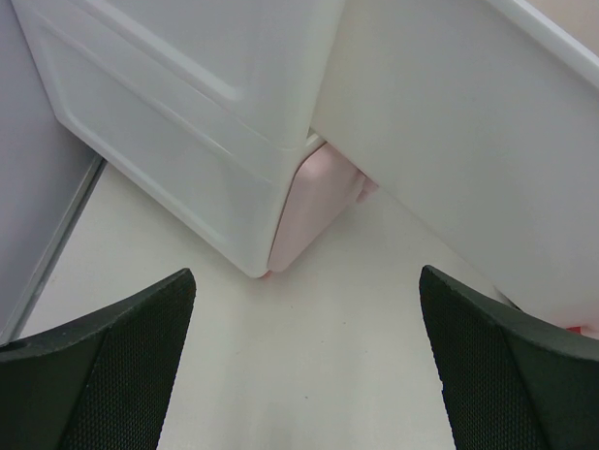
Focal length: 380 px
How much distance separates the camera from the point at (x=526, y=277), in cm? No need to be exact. It's roughly 27 cm from the lens.
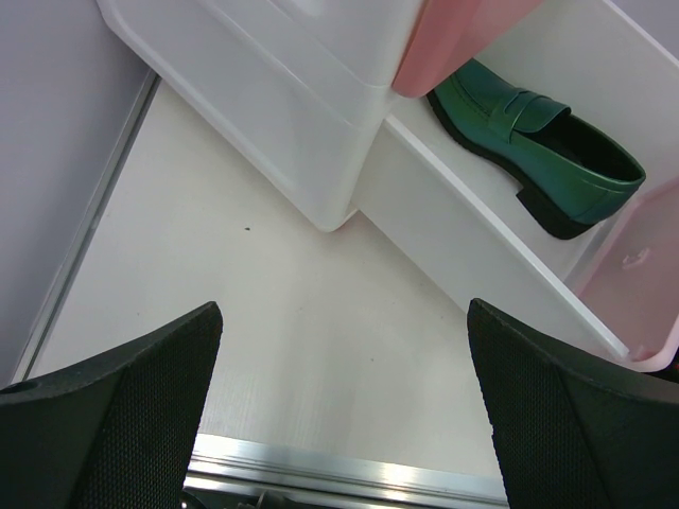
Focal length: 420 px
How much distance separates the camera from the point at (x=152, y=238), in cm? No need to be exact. It's roughly 49 cm from the lens.
